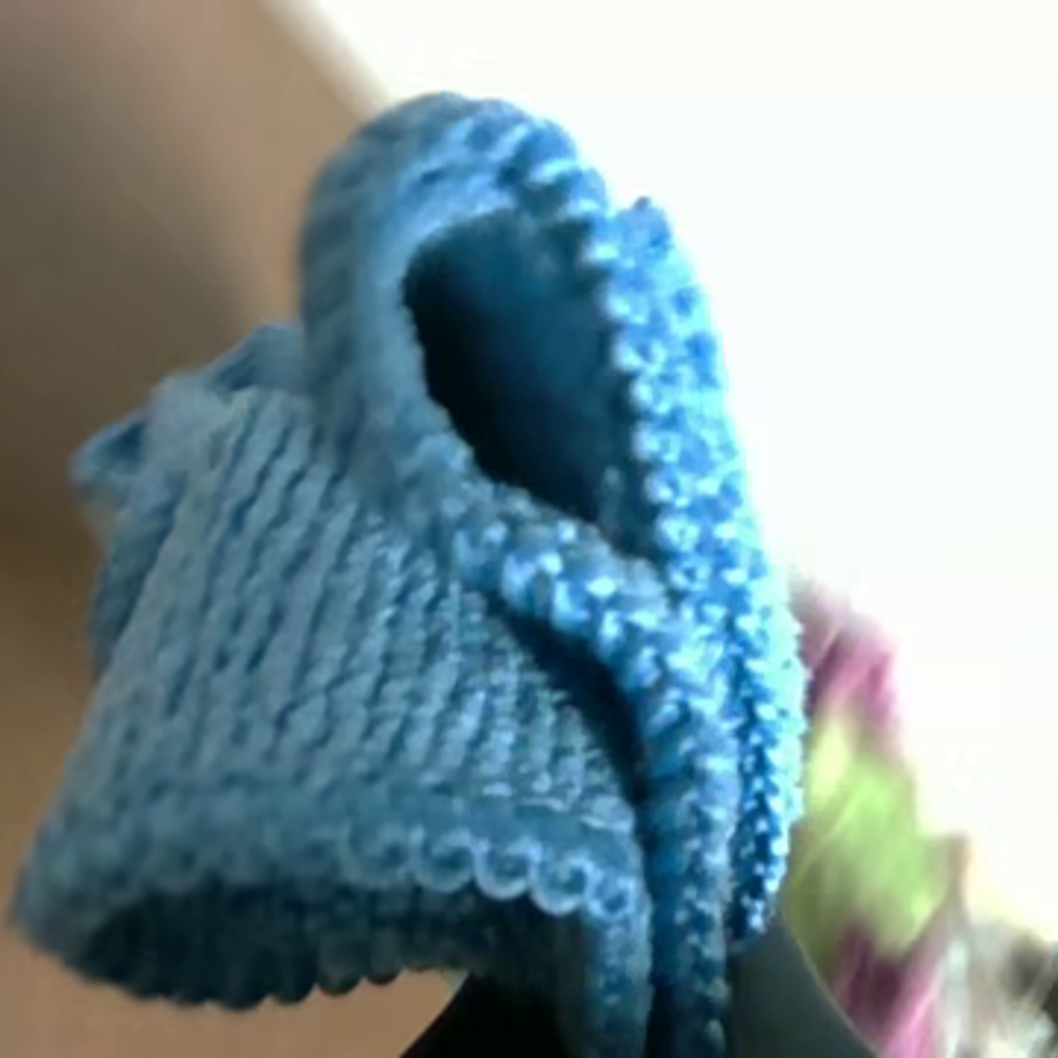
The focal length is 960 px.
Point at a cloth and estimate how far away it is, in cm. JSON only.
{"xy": [436, 759], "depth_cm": 6.3}
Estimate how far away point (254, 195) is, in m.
0.25
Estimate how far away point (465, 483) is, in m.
0.07
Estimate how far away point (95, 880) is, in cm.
6.2
